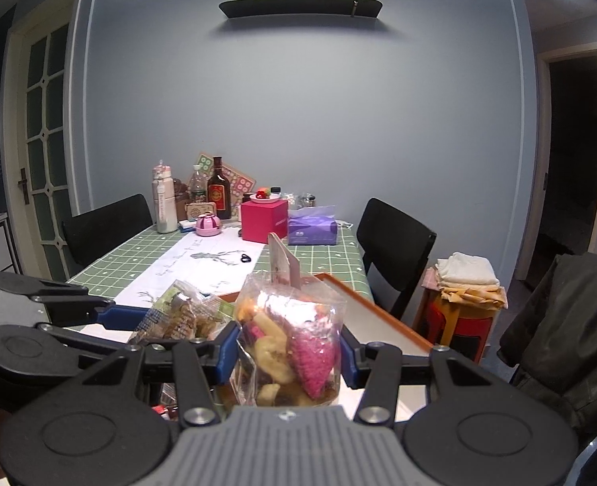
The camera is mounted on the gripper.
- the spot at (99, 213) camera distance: 89.7 cm
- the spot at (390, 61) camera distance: 96.8 cm
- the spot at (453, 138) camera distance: 104.6 cm
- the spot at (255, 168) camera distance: 115.3 cm
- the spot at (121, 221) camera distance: 97.6 cm
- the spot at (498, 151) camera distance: 103.7 cm
